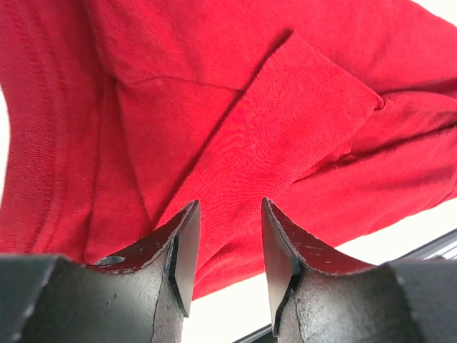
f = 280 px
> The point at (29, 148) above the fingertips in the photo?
yes
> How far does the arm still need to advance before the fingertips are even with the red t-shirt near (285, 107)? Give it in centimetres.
7.7 centimetres
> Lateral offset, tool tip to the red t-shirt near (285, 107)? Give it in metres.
0.039 metres right
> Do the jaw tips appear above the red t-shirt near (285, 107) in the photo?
no
